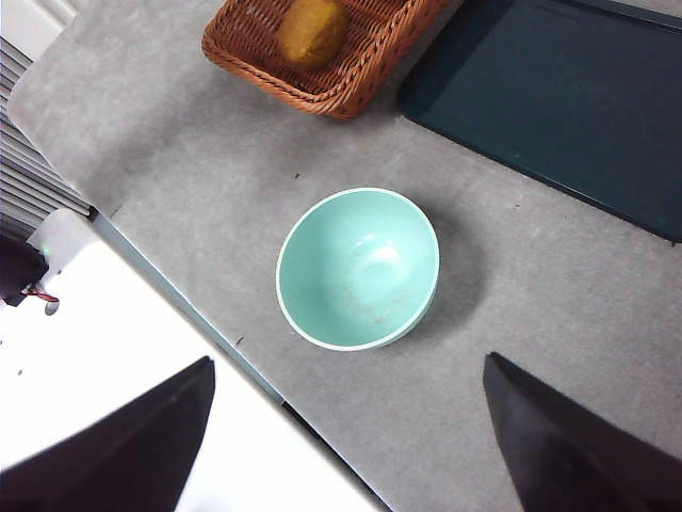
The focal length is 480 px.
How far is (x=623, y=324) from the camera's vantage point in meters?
0.311

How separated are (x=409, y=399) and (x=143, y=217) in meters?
0.328

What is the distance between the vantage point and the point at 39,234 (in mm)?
535

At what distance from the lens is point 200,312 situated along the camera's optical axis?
1.405 feet

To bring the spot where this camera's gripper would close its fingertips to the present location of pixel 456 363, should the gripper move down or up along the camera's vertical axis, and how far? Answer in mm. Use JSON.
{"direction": "down", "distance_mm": 47}

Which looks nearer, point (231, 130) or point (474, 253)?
point (474, 253)

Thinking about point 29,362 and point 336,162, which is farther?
point 29,362

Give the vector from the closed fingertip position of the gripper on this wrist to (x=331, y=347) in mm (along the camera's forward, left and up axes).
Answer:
(185, 12, -30)

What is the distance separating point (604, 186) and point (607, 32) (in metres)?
0.137

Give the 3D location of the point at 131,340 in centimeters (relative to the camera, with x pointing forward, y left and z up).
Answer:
(44.1, 19.9, -7.9)

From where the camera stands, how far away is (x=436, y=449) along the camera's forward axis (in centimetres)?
32.2

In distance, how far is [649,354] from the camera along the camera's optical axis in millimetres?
300

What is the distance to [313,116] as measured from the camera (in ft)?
1.521

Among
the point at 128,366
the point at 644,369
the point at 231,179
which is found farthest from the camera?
the point at 231,179

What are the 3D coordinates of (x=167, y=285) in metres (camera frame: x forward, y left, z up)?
(0.459, 0.173, -0.029)

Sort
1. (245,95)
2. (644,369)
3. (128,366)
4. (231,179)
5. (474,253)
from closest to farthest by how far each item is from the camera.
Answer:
1. (644,369)
2. (474,253)
3. (128,366)
4. (231,179)
5. (245,95)

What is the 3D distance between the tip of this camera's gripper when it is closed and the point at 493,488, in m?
0.233

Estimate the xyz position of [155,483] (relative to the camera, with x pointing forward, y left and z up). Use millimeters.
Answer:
(93, 37, -44)

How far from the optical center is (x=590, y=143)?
1.170 feet

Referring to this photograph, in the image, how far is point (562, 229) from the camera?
34.5 centimetres

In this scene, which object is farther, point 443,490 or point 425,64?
point 425,64

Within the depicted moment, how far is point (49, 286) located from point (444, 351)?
411 millimetres

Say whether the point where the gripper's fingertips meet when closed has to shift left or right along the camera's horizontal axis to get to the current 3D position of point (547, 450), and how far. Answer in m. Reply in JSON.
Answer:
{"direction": "right", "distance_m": 0.036}

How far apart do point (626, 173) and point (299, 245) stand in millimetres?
238

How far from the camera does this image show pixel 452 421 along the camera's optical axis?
1.067ft

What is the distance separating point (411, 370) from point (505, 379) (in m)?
0.248

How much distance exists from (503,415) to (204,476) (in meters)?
0.331
